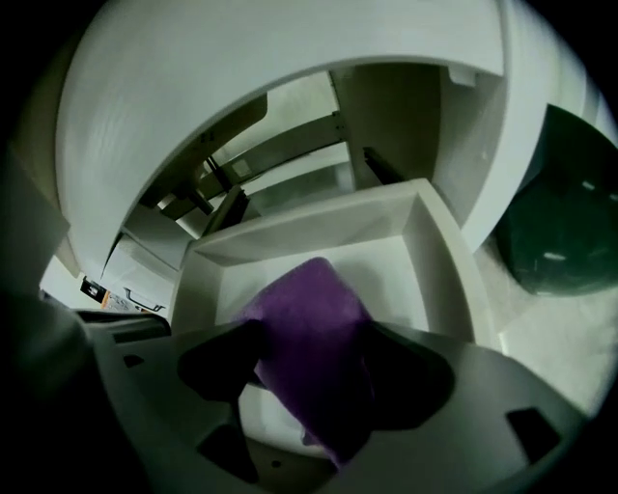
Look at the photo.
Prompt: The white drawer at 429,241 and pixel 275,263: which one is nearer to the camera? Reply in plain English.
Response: In the comparison between the white drawer at 429,241 and pixel 275,263, the closer to the camera is the white drawer at 429,241.

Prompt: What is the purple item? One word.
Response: Cloth

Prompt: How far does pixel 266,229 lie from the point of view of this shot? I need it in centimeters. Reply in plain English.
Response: The estimated depth of pixel 266,229 from the camera is 12.2 centimetres.

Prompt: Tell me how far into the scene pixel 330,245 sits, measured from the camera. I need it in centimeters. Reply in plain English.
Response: The camera sees pixel 330,245 at a depth of 14.4 centimetres.

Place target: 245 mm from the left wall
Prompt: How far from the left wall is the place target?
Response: The place target is 245 mm from the left wall.

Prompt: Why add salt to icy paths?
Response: To help melt the ice.

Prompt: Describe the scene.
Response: A dark two-fingered gripper holds a piece of purple fabric over an open, pale box-like compartment. A curved white surface arches above it, and a shiny dark green object sits to the right. The edges of the view are black, as if seen through a fisheye lens.

